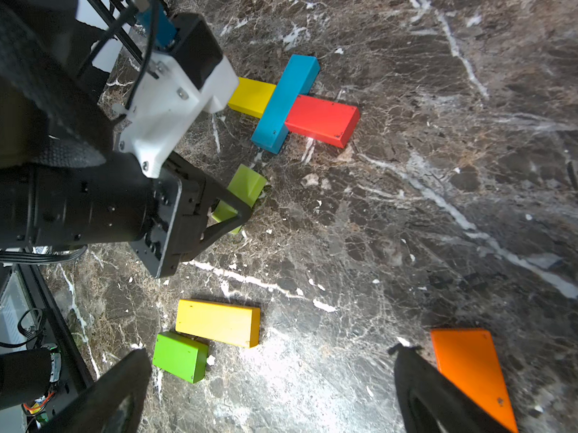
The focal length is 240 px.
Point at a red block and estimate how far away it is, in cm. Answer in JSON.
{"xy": [324, 121], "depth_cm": 21.1}
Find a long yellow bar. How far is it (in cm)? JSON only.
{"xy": [228, 323], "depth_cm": 21.8}
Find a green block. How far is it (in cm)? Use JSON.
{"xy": [180, 357], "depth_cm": 23.7}
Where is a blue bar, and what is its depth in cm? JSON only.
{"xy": [302, 68], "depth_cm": 23.3}
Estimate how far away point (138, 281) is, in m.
0.314
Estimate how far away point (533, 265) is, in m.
0.142
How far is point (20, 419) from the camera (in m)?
0.373
